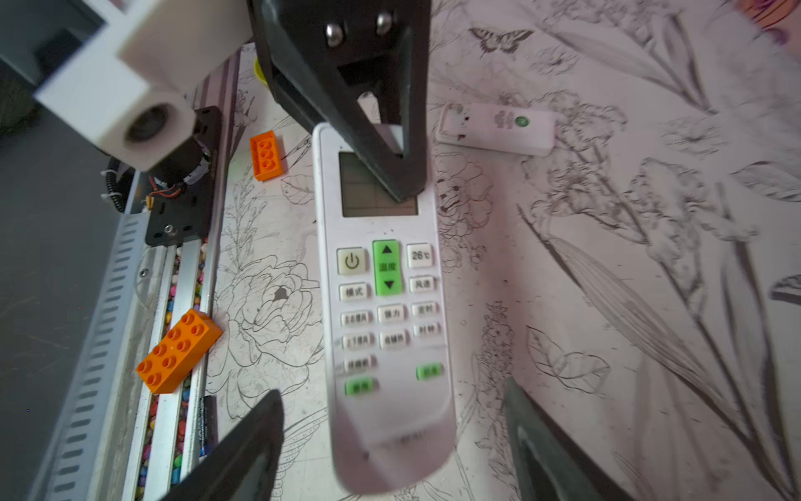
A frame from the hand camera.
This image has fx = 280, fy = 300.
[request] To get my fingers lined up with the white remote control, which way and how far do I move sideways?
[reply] 0.4 cm to the left
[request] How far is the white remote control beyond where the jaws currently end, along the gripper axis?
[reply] 3.4 cm
